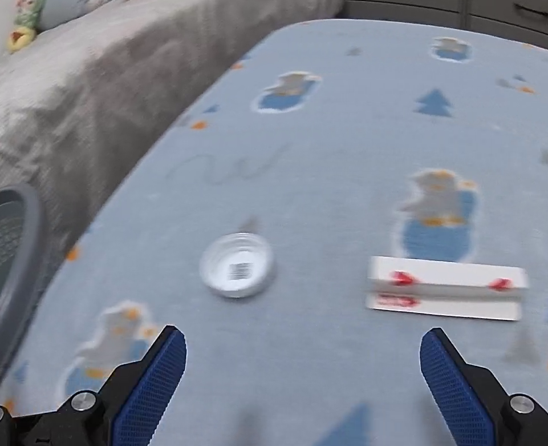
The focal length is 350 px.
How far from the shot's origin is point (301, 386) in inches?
6.23

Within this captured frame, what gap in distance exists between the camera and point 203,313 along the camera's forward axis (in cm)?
19.6

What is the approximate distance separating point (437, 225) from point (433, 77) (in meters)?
0.208

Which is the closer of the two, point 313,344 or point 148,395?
point 148,395

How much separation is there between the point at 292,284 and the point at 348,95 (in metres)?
0.210

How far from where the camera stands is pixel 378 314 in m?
0.175

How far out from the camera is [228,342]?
0.596 feet

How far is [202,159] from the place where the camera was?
0.964 feet

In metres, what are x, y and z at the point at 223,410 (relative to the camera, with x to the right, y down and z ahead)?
(-0.027, 0.093, 0.157)

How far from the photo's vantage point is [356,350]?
0.540ft

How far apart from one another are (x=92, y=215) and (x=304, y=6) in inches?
33.20

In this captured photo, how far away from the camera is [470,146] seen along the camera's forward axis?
0.245 meters

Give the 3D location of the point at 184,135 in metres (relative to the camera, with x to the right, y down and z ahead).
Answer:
(-0.088, -0.086, 0.328)

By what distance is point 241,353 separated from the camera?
0.176 metres

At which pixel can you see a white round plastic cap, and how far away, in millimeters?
[238, 266], 213 millimeters

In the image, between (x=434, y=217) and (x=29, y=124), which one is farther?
(x=29, y=124)

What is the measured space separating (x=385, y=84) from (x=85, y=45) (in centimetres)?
53.0
